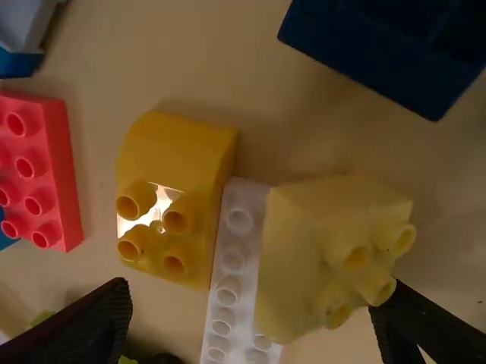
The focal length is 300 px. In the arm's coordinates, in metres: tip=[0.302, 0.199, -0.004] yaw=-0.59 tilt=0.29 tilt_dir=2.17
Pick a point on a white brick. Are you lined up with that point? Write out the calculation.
White brick: at (236, 262)
Going straight down, the gripper lands at: (255, 280)
Offset right in the image ~ -0.007 m
Offset up in the image ~ 0.006 m
Image right, in the arm's axes = (cos(yaw), sin(yaw)) = (cos(-0.59), sin(-0.59)) = (0.831, -0.556)
Image up, in the arm's axes = (-sin(yaw), cos(yaw)) = (0.556, 0.831)
Move = offset right * image right + offset up * image up = -0.007 * (0.831, -0.556) + 0.006 * (0.556, 0.831) = (-0.002, 0.009) m
New position = tip + move = (0.302, 0.199) + (-0.002, 0.009) = (0.300, 0.208) m
Length of the move = sqrt((-0.002)**2 + 0.009**2) = 0.009 m
Lined up (within 0.02 m)? 0.009 < 0.02, so yes
